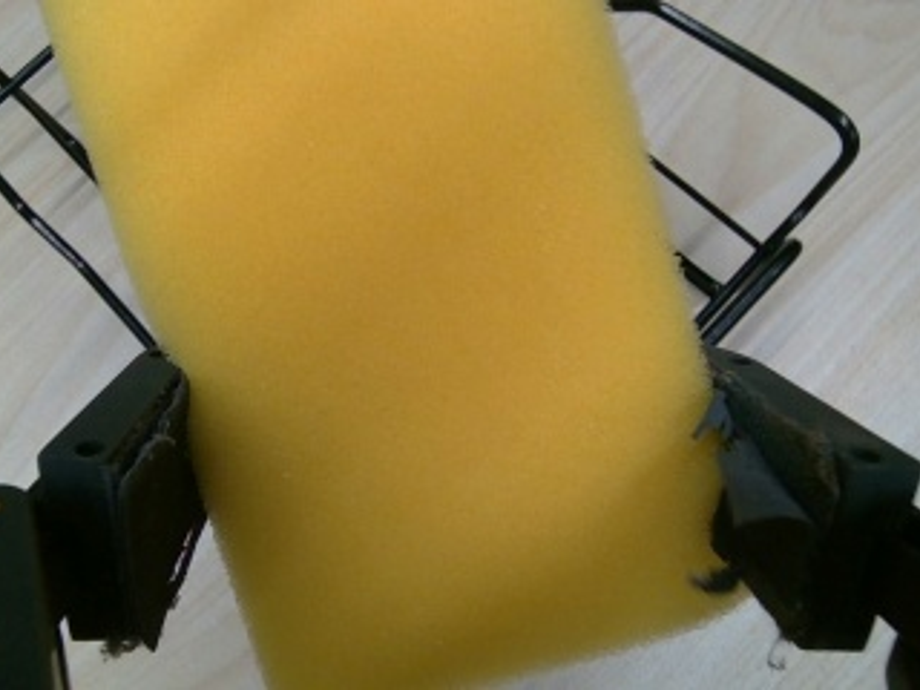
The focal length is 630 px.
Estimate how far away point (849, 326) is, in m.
0.18
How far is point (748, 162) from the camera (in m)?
0.19
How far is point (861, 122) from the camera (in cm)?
19.3
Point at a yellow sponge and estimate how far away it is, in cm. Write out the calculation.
Position in the image: (395, 314)
Edge pixels: (181, 367), (665, 230)
Size in the image = sqrt((665 - 181)**2 + (367 - 230)**2) = 503 px
Physical size ~ 6.9 cm
Distance from the camera = focal length * physical size / size in the image = 630 * 6.9 / 503 = 8.6 cm
